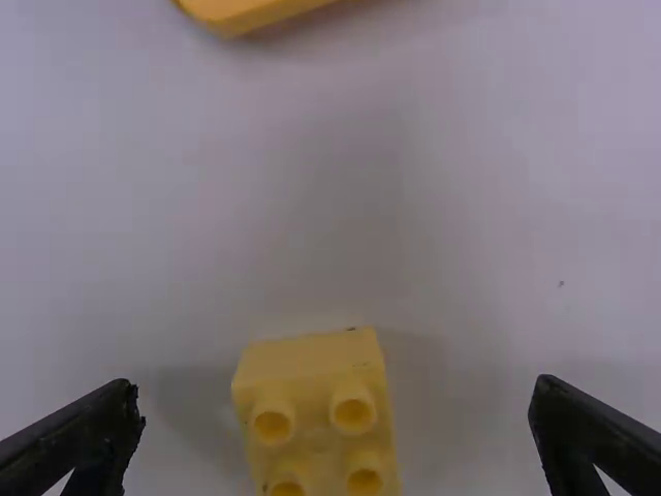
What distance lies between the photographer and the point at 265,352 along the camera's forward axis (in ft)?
0.306

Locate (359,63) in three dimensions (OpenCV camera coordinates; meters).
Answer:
(0.006, -0.040, 0.085)

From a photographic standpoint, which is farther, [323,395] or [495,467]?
[495,467]

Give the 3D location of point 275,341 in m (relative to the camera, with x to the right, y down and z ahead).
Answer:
(-0.014, 0.021, 0.098)

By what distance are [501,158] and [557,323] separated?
0.143 feet

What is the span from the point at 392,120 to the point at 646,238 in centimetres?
6.7

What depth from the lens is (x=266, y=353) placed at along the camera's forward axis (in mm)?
92

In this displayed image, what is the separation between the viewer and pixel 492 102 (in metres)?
0.088

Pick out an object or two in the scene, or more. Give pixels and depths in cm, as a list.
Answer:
- loose yellow block [309, 362]: 8.5 cm

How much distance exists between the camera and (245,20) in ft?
0.223

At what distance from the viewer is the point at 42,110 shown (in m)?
0.087

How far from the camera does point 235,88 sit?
8.6 cm

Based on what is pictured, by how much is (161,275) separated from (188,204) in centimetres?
1.8

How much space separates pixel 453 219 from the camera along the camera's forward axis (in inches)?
3.67

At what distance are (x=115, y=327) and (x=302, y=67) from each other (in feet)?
0.245

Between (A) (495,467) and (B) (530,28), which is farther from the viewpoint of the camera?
(A) (495,467)

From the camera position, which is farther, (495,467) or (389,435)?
(495,467)

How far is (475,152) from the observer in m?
0.090
